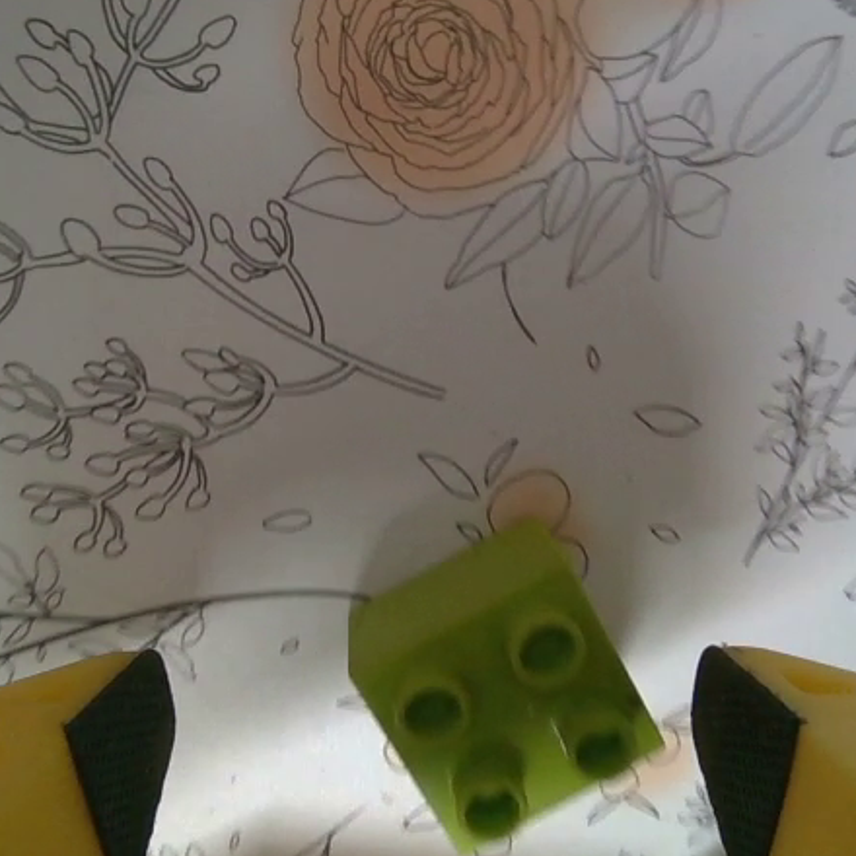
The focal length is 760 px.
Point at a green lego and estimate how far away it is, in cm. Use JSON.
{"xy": [499, 713], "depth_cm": 9.6}
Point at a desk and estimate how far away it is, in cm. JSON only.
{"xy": [179, 174], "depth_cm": 10.1}
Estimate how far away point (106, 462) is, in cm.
10.7
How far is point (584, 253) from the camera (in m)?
0.11
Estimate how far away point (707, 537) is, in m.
0.12
